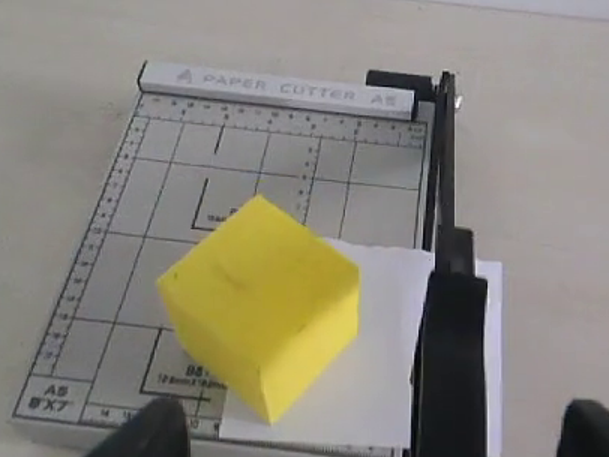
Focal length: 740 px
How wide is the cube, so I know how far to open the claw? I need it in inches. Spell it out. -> Three inches
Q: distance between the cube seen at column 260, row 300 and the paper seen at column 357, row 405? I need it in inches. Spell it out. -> Three inches
